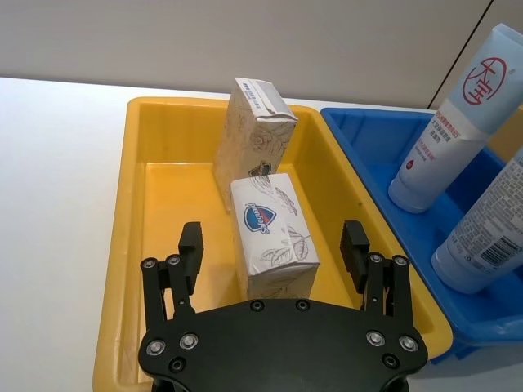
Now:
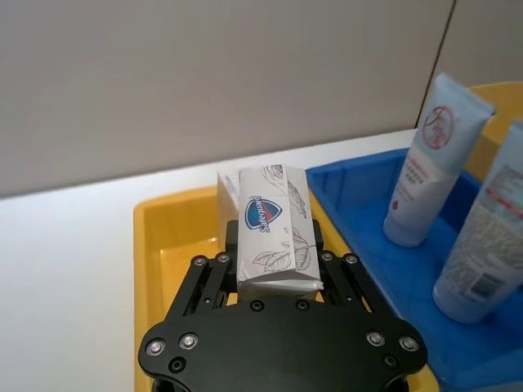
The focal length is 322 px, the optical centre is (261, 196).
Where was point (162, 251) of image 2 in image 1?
[149, 164]
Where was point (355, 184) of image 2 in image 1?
[370, 139]
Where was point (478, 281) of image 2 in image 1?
[492, 246]
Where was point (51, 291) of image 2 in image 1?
[15, 178]
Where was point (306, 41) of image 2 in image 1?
out of view
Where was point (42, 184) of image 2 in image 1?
[21, 65]
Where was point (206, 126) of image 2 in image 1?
[221, 47]
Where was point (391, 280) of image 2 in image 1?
hidden
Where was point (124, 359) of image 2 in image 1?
[90, 261]
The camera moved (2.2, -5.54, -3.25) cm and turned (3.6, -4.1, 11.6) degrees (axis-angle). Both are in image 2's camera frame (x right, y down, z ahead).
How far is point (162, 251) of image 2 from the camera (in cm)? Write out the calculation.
In image 1: (149, 164)
Lens distortion: small
Without the rotation = (149, 164) rotated by (-3.6, 4.1, -11.6) degrees = (172, 205)
Parallax in y = 205 - 251 = -46 px
Pixels from centre = 205 - 196 = 9 px
Depth = (focal length * move down - pixels from centre * move ahead) / parallax = (322 * (-5.54) - 9 * (-3.25)) / (-46) = (-1783.88 - (-29.25)) / (-46) = -1754.63 / (-46) = 38.1 cm
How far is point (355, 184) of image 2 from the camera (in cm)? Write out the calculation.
In image 1: (370, 139)
Lens distortion: small
Without the rotation = (370, 139) rotated by (-3.6, 4.1, -11.6) degrees = (383, 135)
Parallax in y = 135 - 184 = -49 px
Pixels from centre = 135 - 196 = -61 px
Depth = (focal length * move down - pixels from centre * move ahead) / parallax = (322 * (-5.54) - (-61) * (-3.25)) / (-49) = (-1783.88 - 198.25) / (-49) = -1982.13 / (-49) = 40.5 cm
